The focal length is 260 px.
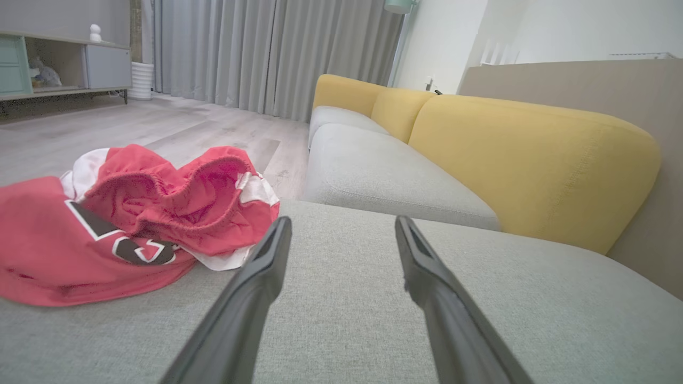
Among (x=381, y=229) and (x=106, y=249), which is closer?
(x=106, y=249)

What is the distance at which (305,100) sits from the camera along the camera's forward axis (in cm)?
357.8

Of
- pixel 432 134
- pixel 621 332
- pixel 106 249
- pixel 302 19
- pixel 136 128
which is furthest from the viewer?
pixel 302 19

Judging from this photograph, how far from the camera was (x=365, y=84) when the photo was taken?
2.851m

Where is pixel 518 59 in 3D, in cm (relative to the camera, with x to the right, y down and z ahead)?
(116.4, -95.0, 166.4)

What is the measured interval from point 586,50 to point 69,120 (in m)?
3.101

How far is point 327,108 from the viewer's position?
2.371 metres

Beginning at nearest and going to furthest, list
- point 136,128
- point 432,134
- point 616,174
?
point 616,174 < point 432,134 < point 136,128

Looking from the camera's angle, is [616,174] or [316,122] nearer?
[616,174]

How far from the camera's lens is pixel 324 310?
245mm

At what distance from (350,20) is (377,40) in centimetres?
42.5

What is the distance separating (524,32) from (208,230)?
224.9 cm

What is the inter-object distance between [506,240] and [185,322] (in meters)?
0.540

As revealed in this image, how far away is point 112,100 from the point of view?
2.412 meters

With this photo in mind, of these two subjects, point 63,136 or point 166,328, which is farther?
point 63,136

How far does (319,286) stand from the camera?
27.1 cm

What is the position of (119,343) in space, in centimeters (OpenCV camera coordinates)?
(-16.2, 10.2, 18.1)

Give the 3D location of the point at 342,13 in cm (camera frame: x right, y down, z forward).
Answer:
(1.6, -238.7, 320.8)

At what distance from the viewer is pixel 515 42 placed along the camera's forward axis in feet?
5.608

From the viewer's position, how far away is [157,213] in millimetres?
217

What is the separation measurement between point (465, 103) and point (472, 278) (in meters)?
1.124

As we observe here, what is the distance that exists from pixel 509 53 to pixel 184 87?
11.822ft

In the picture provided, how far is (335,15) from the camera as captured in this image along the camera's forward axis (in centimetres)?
320.9
